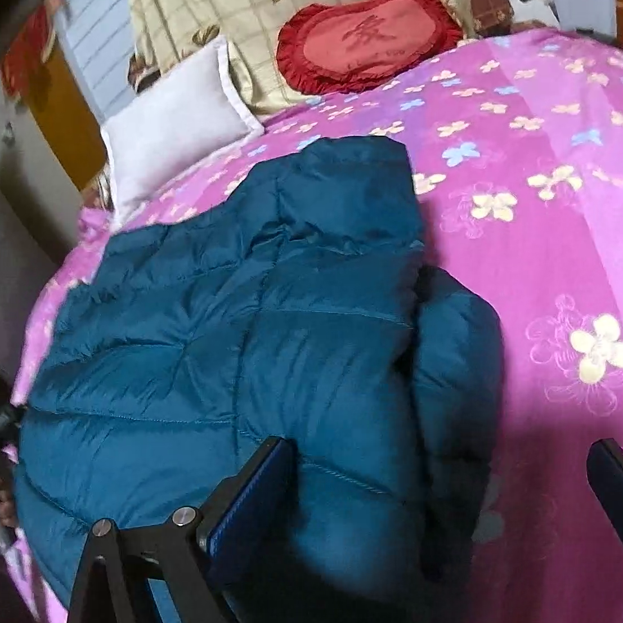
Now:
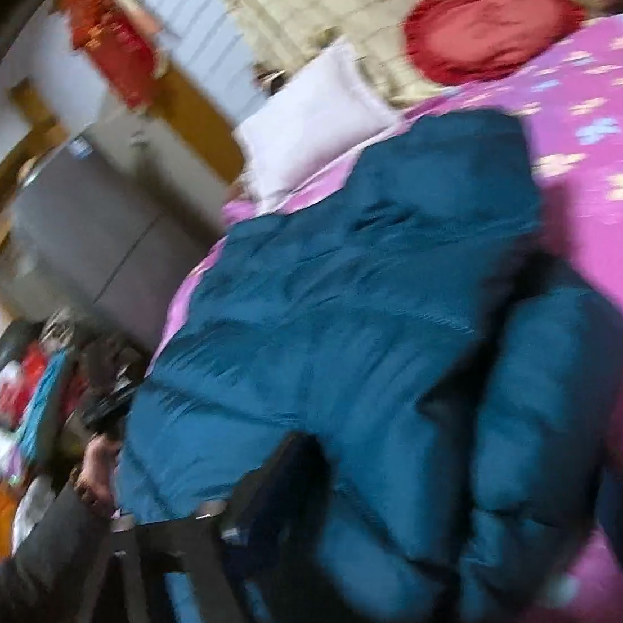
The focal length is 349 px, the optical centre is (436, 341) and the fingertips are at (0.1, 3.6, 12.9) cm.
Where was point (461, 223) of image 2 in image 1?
[355, 241]
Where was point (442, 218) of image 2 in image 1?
[339, 235]
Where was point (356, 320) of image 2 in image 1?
[288, 324]
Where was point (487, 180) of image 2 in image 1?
[378, 203]
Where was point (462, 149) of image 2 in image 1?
[357, 174]
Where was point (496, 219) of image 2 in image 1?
[386, 237]
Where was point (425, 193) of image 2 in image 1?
[323, 212]
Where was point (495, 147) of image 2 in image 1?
[386, 174]
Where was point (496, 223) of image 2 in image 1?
[386, 241]
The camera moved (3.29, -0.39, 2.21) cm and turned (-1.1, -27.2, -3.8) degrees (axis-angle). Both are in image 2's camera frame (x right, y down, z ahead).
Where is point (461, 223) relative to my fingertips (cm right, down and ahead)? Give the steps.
Same point in image 1: (355, 241)
Lens distortion: too large to triangulate
Depth by eye: about 14.6 cm
Right of the camera: about 1.1 cm
Down from the camera: about -5.2 cm
Offset = (right, down, depth) - fingertips = (1.1, -5.2, 14.6) - (0.1, 3.6, 12.9) = (1.0, -8.8, 1.7) cm
Between the fingers? no
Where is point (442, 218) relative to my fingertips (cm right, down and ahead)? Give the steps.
Same point in image 1: (339, 235)
Lens distortion: too large to triangulate
Depth by eye: about 15.0 cm
Right of the camera: about 0.2 cm
Down from the camera: about -5.6 cm
Offset = (right, down, depth) - fingertips = (0.2, -5.6, 15.0) - (0.1, 3.6, 12.9) = (0.1, -9.2, 2.1) cm
Between the fingers? no
